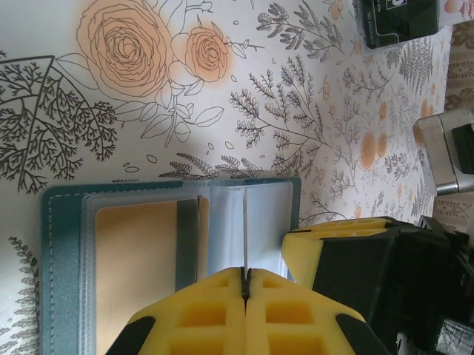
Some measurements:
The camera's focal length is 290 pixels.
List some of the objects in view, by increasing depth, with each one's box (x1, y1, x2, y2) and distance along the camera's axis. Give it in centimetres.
1. teal wallet: [40, 178, 301, 355]; 14.7 cm
2. dark green package: [355, 0, 438, 50]; 24.8 cm

